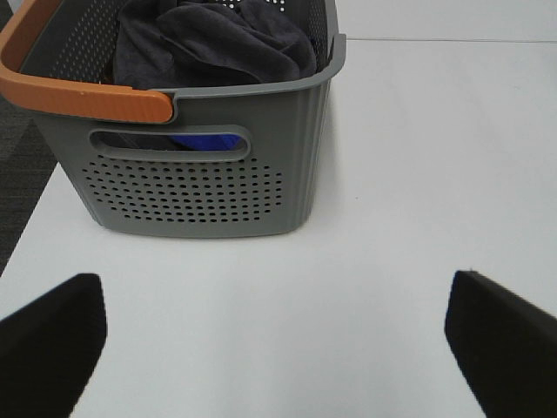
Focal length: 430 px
[INFO] finger-to-towel @ (x=214, y=43) gap: 44 cm
[INFO] end effector to the grey perforated basket @ (x=201, y=173) axial: 24 cm
[INFO] hand lateral shift for the blue cloth @ (x=204, y=142): left: 6 cm
[INFO] forward distance from the gripper tips along the approach axis to the blue cloth @ (x=204, y=142): 25 cm
[INFO] the grey perforated basket @ (x=201, y=173) horizontal offset from tool tip: left: 6 cm
[INFO] pre-approach fingertip alignment for the orange handle @ (x=82, y=97): left: 13 cm, then up: 3 cm
